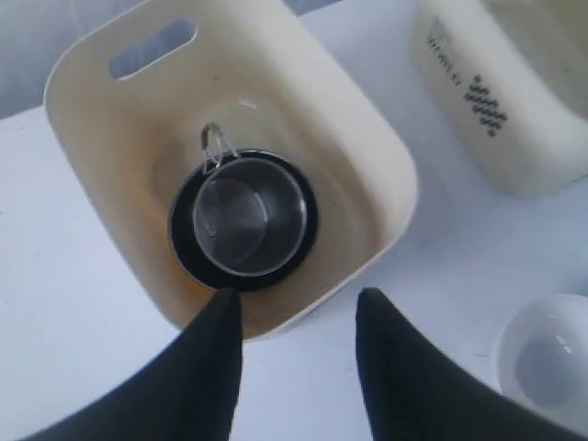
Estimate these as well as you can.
Edge to edge, how wide is the steel bowl?
[A] 755mm [B] 124mm [C] 226mm [D] 413mm
[B] 124mm
Estimate the distance from the camera to the steel mug.
[A] 2693mm [B] 425mm [C] 1455mm [D] 786mm
[B] 425mm
From this vantage point, how far off is the circle bin?
[A] 318mm [B] 551mm
[A] 318mm
